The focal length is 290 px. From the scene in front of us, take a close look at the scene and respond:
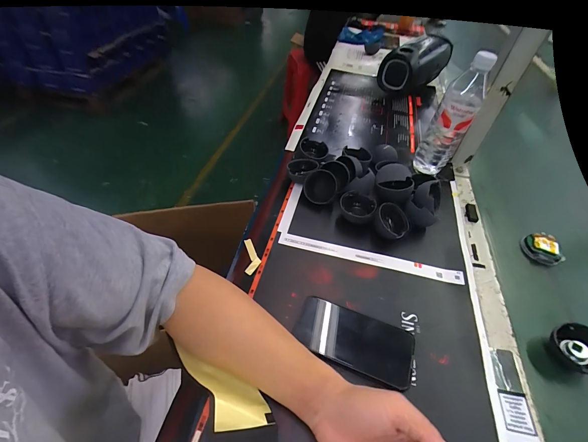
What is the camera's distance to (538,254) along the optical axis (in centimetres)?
48.1

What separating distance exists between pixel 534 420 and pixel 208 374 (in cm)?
37.1

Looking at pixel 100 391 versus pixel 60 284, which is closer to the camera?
pixel 60 284

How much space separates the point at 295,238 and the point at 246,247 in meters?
0.08

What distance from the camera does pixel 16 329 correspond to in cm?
21.4

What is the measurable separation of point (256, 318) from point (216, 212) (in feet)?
2.35

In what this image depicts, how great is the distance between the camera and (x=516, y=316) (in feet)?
1.37

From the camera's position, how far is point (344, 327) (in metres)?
0.38

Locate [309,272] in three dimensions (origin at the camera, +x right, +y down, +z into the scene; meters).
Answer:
(0.024, 0.078, 0.436)

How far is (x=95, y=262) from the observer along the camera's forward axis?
25.6cm

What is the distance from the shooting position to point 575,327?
1.231ft

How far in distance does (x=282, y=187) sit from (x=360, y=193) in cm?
14.5

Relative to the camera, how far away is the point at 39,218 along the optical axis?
0.723 ft

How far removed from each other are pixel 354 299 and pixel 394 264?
9.8 centimetres

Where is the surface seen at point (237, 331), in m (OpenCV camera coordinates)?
(-0.061, 0.119, 0.310)

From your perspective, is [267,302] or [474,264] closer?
[267,302]

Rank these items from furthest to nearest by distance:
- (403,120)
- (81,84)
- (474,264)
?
(81,84)
(403,120)
(474,264)

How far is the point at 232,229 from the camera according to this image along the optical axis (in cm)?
102.4

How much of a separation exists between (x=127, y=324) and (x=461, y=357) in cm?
39.1

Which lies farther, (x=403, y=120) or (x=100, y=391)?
(x=403, y=120)

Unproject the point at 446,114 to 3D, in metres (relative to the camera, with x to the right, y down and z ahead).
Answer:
(0.276, -0.193, 0.521)

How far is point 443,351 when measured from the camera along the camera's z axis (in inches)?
14.47

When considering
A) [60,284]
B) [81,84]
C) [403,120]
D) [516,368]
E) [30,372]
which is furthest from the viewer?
[81,84]
